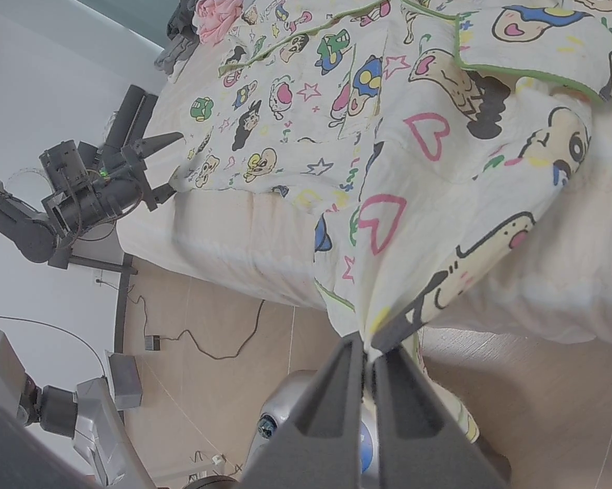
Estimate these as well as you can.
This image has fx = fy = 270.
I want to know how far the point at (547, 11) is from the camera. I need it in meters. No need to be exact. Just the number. 0.06
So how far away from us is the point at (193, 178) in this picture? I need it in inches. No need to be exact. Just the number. 15
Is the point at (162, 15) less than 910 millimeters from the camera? no
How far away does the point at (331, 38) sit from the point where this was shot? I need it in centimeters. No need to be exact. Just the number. 22
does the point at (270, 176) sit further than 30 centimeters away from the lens no
